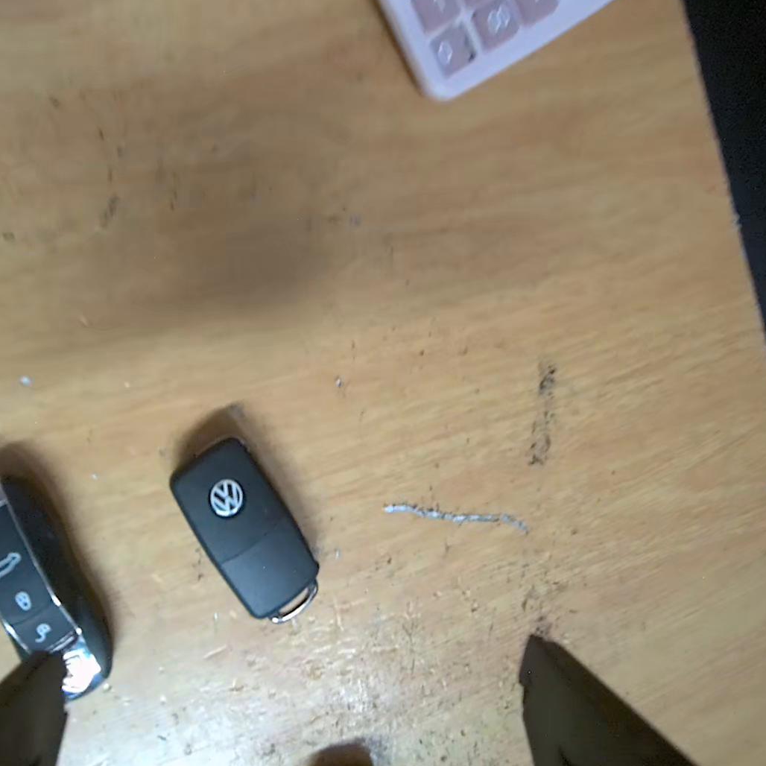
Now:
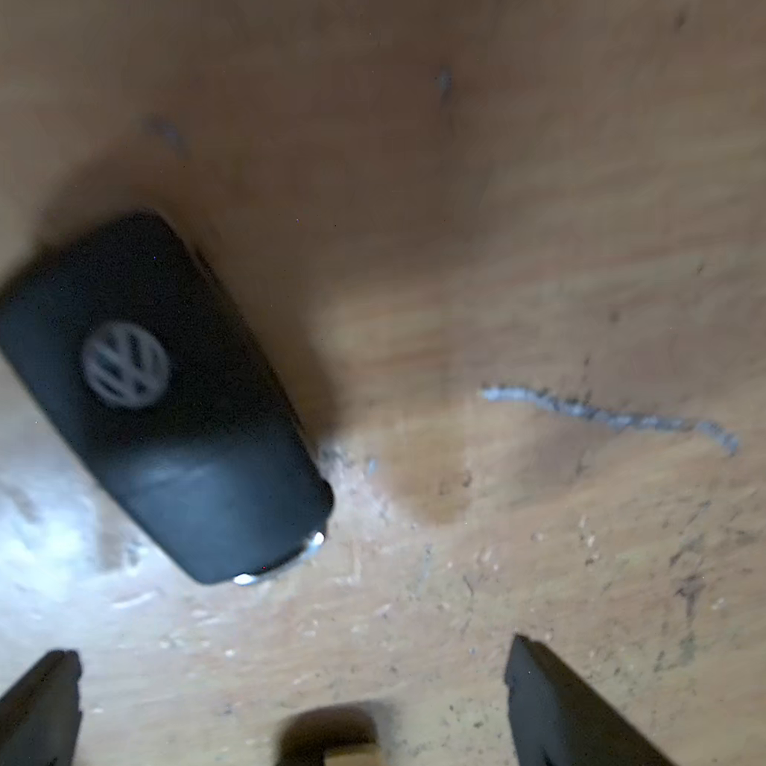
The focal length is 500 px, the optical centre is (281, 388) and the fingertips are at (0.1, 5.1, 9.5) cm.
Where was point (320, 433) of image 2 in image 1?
[309, 537]
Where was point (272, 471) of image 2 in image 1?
[288, 545]
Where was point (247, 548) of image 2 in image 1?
[279, 591]
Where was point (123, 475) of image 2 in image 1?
[221, 551]
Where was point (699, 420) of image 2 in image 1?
[500, 514]
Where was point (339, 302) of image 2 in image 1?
[309, 471]
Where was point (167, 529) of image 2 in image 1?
[240, 581]
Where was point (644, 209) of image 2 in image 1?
[433, 418]
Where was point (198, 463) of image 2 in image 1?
[255, 542]
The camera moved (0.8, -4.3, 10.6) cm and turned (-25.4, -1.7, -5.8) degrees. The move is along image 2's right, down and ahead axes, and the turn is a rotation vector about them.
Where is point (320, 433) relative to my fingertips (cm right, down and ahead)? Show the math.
Match in image 1: (309, 537)
Lens distortion: small, but non-square pixels can throw off triangulation
Estimated depth ≈ 10.0 cm
Right of the camera = (x - centre x) · depth / focal length = (320 - 281) · 10.0 / 500 = 0.8 cm
Down from the camera = (y - centre y) · depth / focal length = (433 - 388) · 10.0 / 500 = 0.9 cm
From the fingertips = (right, down, depth) - fingertips = (0.8, 0.9, 10.0) - (0.1, 5.1, 9.5) = (0.7, -4.2, 0.5) cm
Between the fingers? no
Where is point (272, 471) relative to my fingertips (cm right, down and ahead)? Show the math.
Match in image 1: (288, 545)
Lens distortion: small, but non-square pixels can throw off triangulation
Estimated depth ≈ 8.4 cm
Right of the camera = (x - centre x) · depth / focal length = (272 - 281) · 8.4 / 500 = -0.2 cm
Down from the camera = (y - centre y) · depth / focal length = (471 - 388) · 8.4 / 500 = 1.4 cm
From the fingertips = (right, down, depth) - fingertips = (-0.2, 1.4, 8.4) - (0.1, 5.1, 9.5) = (-0.3, -3.7, -1.1) cm
Between the fingers? no
